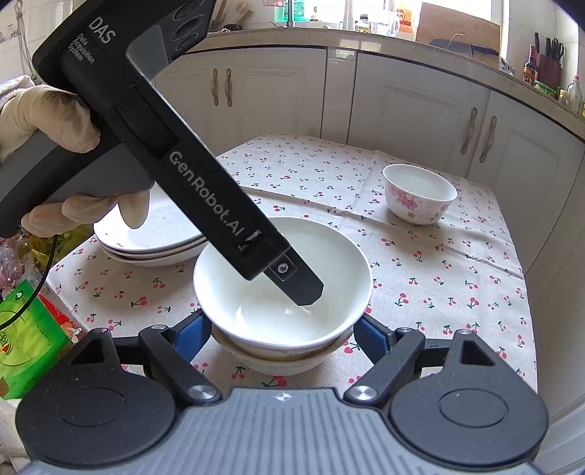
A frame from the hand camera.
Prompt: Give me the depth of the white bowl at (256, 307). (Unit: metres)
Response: ~0.172 metres.

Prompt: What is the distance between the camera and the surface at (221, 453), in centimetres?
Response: ~3.7 centimetres.

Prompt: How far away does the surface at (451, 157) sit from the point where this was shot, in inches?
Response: ~25.3 inches.

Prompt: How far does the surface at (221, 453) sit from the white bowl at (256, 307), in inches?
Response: ~5.3 inches.

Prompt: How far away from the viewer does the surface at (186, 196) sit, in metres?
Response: ~0.077 metres.

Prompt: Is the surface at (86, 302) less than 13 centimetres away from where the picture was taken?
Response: Nope.

